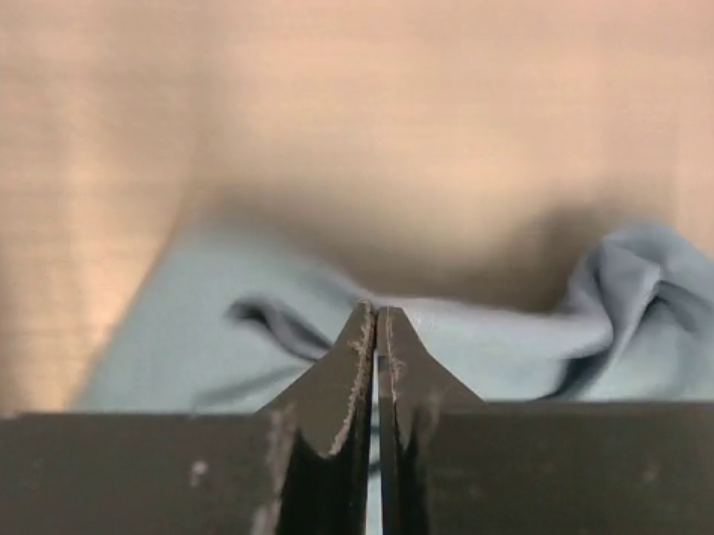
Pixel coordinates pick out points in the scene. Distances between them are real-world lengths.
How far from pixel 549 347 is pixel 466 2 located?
0.25 metres

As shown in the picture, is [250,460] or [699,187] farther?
[699,187]

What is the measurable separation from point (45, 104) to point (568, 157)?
14.46 inches

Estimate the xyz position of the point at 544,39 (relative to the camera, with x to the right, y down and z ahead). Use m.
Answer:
(0.143, -0.174, 0.435)

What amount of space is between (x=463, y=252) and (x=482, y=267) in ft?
0.07

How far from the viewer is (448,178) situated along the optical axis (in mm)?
432

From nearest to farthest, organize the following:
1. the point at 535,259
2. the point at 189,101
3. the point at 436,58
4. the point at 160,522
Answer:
the point at 160,522 → the point at 189,101 → the point at 436,58 → the point at 535,259

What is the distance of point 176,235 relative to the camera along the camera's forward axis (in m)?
0.40

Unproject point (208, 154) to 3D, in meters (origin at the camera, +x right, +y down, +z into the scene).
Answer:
(-0.098, -0.075, 0.396)

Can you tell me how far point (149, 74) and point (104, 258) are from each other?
122 millimetres

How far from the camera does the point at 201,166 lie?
0.40 m

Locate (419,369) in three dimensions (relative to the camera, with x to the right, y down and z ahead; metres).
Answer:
(0.010, 0.017, 0.098)

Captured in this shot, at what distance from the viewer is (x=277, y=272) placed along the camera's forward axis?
1.334 ft

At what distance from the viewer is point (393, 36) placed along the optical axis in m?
0.41

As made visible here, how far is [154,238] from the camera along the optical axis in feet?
1.30

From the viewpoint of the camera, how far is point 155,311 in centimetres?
39.9

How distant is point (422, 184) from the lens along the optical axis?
1.405ft

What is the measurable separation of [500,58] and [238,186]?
214mm

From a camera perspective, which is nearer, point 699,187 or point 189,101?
point 189,101

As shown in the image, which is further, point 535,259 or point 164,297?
point 535,259

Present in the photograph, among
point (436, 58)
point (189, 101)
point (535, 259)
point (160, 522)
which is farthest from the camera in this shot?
point (535, 259)

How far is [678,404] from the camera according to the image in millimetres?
35

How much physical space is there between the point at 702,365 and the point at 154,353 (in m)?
0.36
